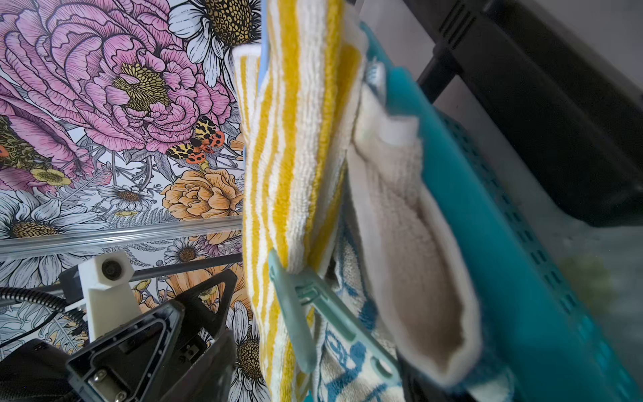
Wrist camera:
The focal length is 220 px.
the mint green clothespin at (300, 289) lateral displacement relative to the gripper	left: 8 mm
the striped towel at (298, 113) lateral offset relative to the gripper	left: 7 mm
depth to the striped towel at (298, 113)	83 mm
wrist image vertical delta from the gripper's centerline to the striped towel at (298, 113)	up: 80 mm
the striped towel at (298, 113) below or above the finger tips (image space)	above
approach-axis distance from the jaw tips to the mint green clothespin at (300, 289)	18 mm
